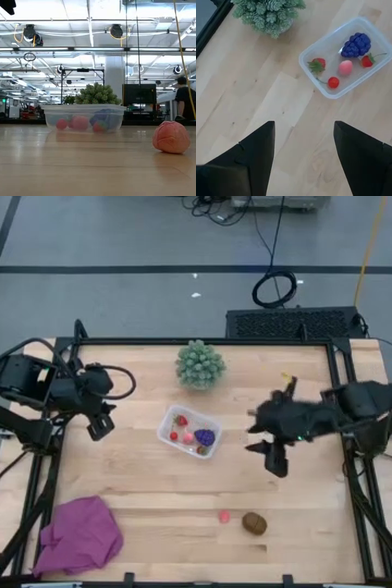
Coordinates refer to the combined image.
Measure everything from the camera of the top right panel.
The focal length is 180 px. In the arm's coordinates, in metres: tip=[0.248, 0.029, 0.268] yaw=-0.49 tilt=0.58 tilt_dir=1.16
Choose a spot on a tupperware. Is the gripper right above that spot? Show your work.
Tupperware: pixel (348, 57)
Going straight down, the gripper lands at: (302, 138)
Offset right in the image ≈ 0.104 m
Offset up in the image ≈ 0.172 m
Image right, in the arm's axes = (cos(yaw), sin(yaw)) = (cos(-0.49), sin(-0.49)) = (0.882, -0.471)
Image up, in the arm's axes = (-sin(yaw), cos(yaw)) = (0.471, 0.882)
Move = offset right * image right + offset up * image up = 0.104 * (0.882, -0.471) + 0.172 * (0.471, 0.882) = (0.173, 0.103) m
Target = tip + move = (0.248, 0.029) + (0.173, 0.103) = (0.421, 0.132) m
Distance to move = sqrt(0.173^2 + 0.103^2) = 0.201 m
Lined up (within 0.02 m)? 0.201 >= 0.02, so no
